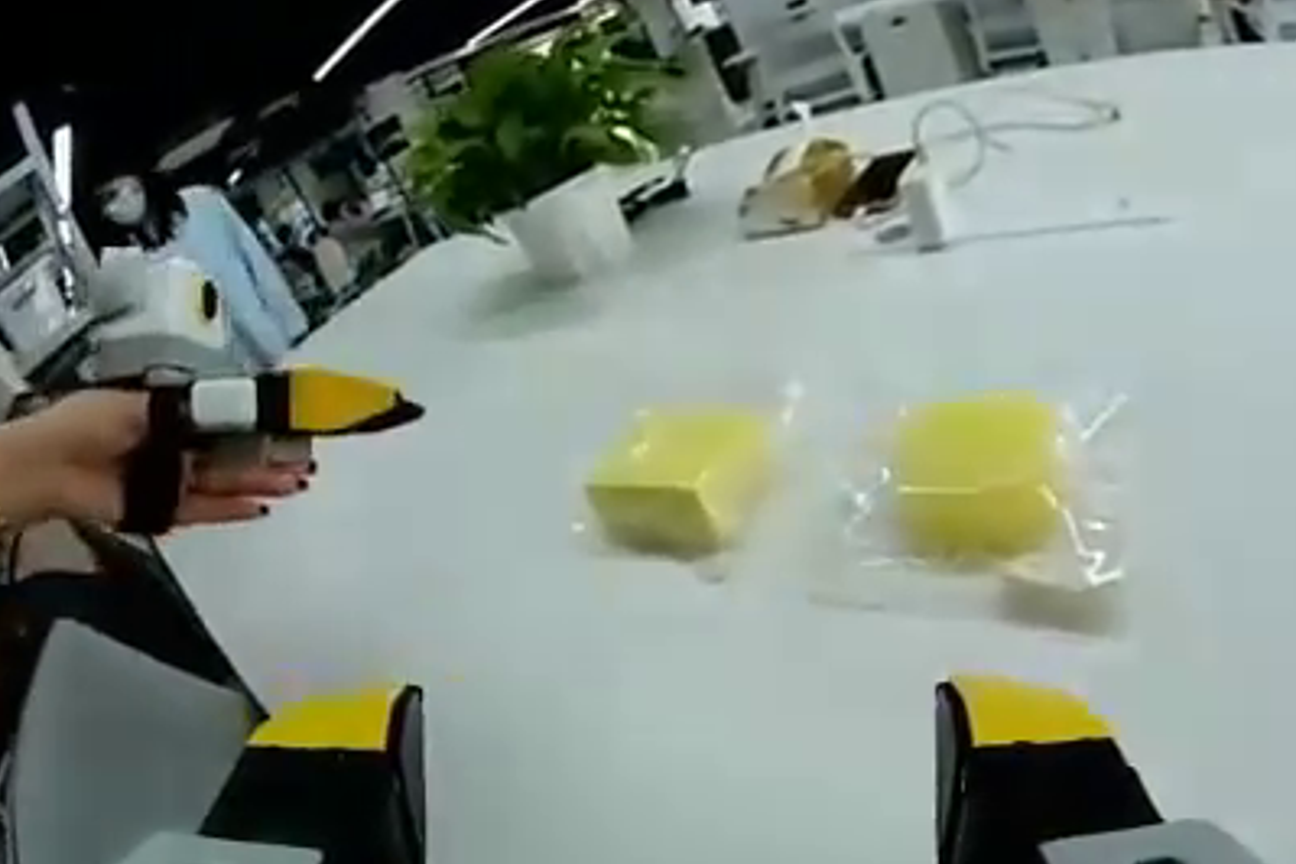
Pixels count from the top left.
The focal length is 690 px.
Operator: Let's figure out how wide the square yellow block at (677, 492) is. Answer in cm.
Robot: 10.0
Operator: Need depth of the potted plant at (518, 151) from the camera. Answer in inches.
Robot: 28.9
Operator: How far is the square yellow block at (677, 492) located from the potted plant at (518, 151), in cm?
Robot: 53.2
